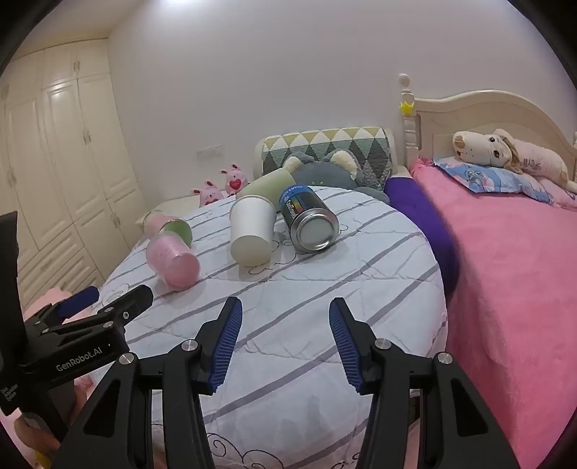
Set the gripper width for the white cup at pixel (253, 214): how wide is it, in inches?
around 2.2 inches
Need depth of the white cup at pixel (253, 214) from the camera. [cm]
around 29.6 centimeters
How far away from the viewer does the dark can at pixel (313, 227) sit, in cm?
around 27.0 centimeters
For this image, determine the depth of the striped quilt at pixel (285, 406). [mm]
around 132 millimeters
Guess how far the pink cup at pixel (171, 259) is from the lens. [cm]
around 25.0 centimeters
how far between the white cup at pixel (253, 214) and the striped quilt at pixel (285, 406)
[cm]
around 23.2 centimeters
